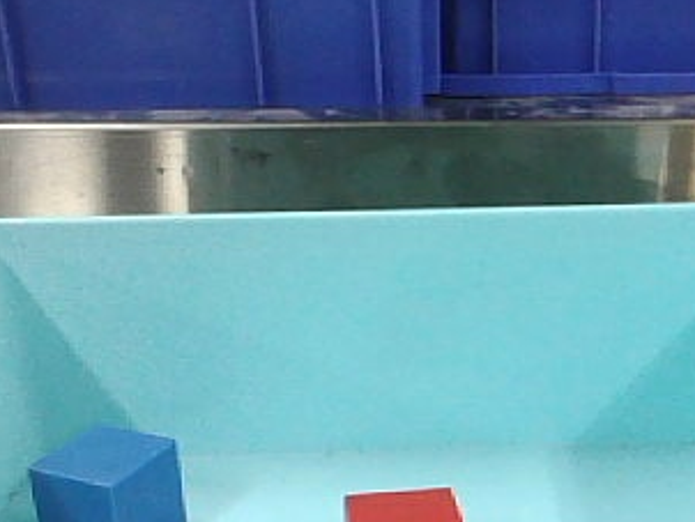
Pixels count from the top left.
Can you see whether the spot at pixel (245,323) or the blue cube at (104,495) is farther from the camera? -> spot at pixel (245,323)
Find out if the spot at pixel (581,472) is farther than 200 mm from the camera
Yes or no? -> Yes.
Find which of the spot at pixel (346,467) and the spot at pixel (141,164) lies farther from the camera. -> spot at pixel (141,164)
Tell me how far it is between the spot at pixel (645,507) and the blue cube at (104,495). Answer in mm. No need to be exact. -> 186
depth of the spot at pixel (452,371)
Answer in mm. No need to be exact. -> 438
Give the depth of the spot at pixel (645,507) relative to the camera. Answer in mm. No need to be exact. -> 397
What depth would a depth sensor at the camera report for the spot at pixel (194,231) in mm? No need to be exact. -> 430
